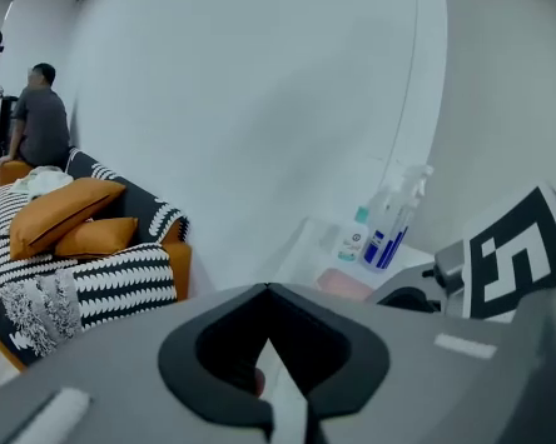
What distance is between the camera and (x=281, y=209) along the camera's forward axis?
550 millimetres

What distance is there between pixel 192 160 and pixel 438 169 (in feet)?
2.791

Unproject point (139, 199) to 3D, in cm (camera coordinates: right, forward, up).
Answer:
(-58.1, 68.0, 8.0)

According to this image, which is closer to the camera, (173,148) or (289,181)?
(289,181)

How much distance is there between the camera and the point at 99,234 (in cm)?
52.9

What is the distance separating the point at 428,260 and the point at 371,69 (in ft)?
1.706

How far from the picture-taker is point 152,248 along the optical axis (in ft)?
1.823

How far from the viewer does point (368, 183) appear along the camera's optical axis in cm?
45.3

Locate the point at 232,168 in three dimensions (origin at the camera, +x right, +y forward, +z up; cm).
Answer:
(-14.4, 56.6, 16.8)

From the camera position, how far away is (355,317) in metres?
0.074

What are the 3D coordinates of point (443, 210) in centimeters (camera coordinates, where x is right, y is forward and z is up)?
(56.5, 53.5, 2.0)

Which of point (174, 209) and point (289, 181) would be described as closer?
point (289, 181)

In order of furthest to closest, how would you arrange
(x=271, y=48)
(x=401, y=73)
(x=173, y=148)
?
1. (x=173, y=148)
2. (x=271, y=48)
3. (x=401, y=73)

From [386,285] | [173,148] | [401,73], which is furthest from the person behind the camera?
[173,148]

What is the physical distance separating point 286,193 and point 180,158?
425 mm

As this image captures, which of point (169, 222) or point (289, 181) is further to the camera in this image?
point (169, 222)

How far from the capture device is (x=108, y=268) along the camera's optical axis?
16.11 inches

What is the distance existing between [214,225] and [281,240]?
0.246 metres

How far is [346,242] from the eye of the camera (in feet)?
1.285

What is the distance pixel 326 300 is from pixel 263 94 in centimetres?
56.0

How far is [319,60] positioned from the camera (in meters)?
0.396

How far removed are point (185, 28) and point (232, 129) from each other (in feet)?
1.791

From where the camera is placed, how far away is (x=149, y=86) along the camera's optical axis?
1.969 ft
